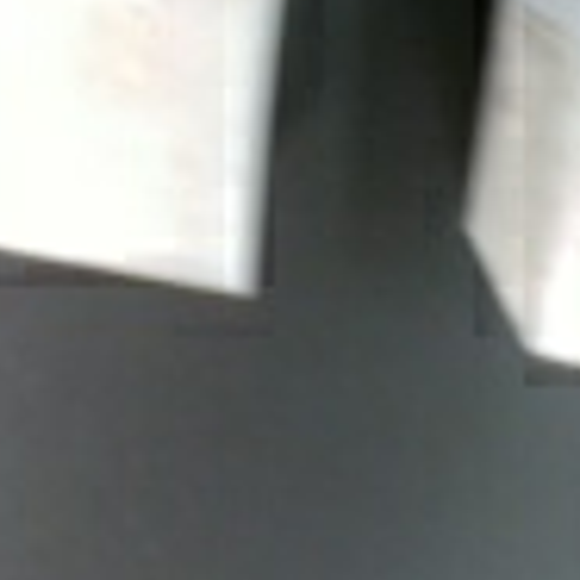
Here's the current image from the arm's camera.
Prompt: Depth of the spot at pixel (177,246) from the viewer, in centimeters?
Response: 9.8

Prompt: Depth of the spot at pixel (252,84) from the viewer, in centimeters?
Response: 9.6

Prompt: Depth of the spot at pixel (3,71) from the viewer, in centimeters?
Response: 9.5

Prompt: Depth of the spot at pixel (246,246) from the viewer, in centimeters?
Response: 9.9

